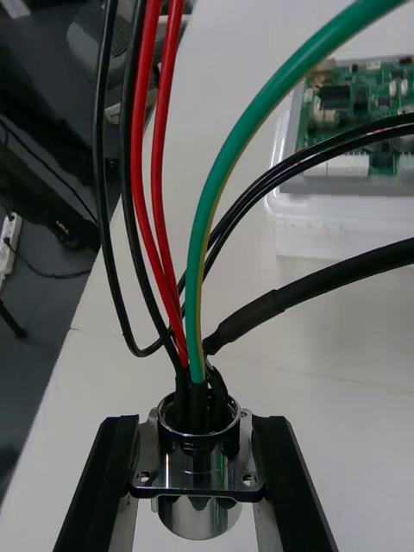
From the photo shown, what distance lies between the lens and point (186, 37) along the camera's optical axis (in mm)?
685

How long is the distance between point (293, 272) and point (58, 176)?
1.556m

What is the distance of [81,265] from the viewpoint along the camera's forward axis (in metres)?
1.428

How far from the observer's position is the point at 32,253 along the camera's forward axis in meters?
1.531

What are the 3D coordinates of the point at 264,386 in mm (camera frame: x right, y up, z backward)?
(65, -121, -363)

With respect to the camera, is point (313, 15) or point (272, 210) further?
point (313, 15)

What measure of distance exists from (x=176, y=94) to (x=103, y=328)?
0.441m

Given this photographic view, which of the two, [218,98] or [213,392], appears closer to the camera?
[213,392]

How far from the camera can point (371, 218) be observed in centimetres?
29.7

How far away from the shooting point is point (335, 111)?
11.73 inches

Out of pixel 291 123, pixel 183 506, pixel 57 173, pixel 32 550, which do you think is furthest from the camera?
pixel 57 173

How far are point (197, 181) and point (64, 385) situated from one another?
1.109 ft

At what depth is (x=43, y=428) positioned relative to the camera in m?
0.406

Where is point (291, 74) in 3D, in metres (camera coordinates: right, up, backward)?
(0.017, 0.039, -0.065)

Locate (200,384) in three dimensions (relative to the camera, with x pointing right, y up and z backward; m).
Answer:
(-0.001, -0.031, -0.097)

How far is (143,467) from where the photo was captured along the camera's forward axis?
9.1 centimetres

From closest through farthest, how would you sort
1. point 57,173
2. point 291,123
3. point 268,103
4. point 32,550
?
point 268,103 → point 291,123 → point 32,550 → point 57,173

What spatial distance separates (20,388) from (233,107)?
4.003ft

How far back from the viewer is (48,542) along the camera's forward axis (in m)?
0.350

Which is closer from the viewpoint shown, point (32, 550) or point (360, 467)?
point (360, 467)

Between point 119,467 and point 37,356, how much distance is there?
1.375 meters

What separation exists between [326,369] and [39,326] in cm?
126.8

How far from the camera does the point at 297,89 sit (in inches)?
12.80
